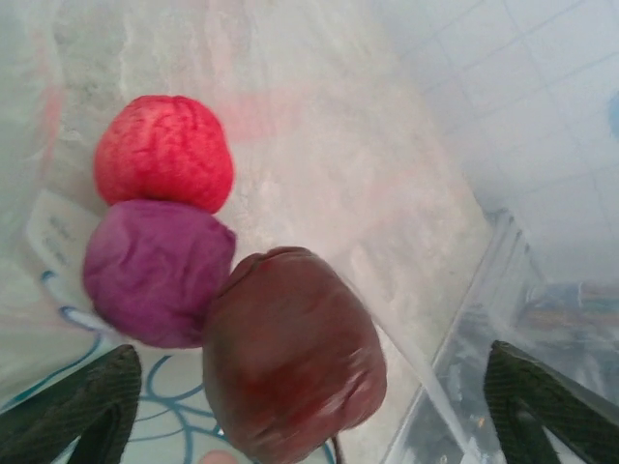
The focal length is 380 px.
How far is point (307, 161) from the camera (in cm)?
34.4
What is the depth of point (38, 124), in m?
0.216
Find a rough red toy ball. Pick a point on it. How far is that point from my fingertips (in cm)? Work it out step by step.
Where the fingertips would meet: pixel (313, 364), depth ≈ 9.6 cm
Rough red toy ball: pixel (162, 150), depth ≈ 18.2 cm
Ahead = object depth - fingertip depth = 18.2 - 9.6 = 8.6 cm
Right of the fingertips ≈ -7.2 cm
Down from the fingertips ≈ -7.3 cm
Total distance = sqrt(ahead^2 + right^2 + down^2) = sqrt(8.6^2 + (-7.2)^2 + (-7.3)^2) = 13.4 cm
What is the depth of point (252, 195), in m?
0.298
